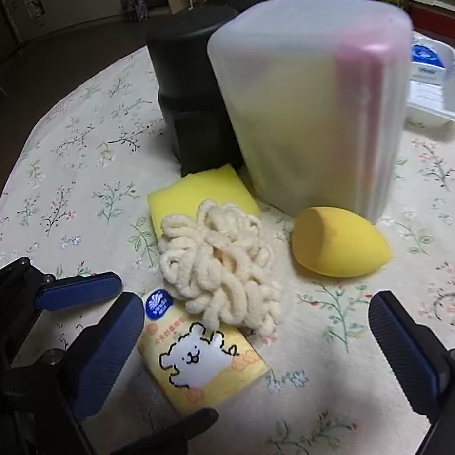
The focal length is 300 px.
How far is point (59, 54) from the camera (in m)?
2.031
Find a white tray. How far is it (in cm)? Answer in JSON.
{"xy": [445, 103], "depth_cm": 25.4}
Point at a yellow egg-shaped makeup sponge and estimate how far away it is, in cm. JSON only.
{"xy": [340, 242], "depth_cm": 14.9}
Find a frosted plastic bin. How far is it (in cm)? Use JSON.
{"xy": [313, 108], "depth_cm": 13.0}
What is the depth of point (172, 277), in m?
0.124
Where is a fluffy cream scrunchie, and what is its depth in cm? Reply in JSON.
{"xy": [221, 264], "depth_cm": 12.7}
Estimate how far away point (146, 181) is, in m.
0.239
